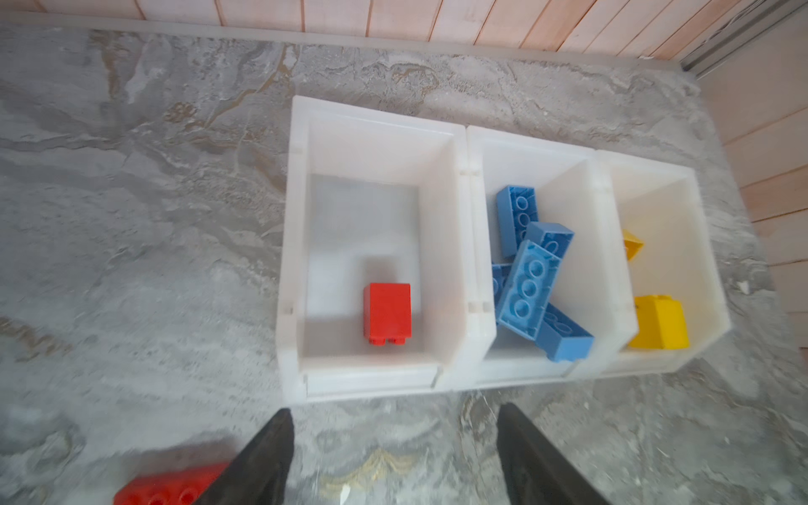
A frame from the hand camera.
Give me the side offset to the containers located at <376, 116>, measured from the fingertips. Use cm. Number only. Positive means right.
-1.1
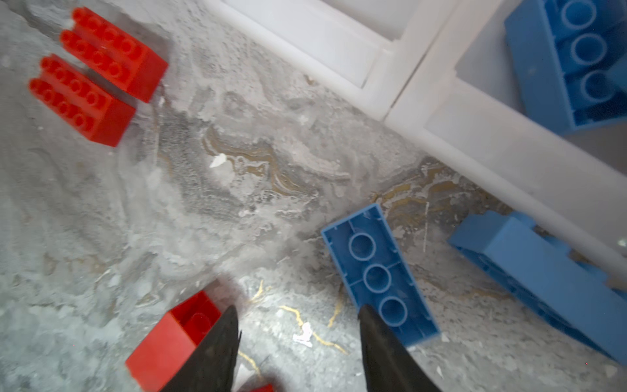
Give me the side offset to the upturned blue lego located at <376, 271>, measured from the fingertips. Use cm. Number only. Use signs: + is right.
4.3
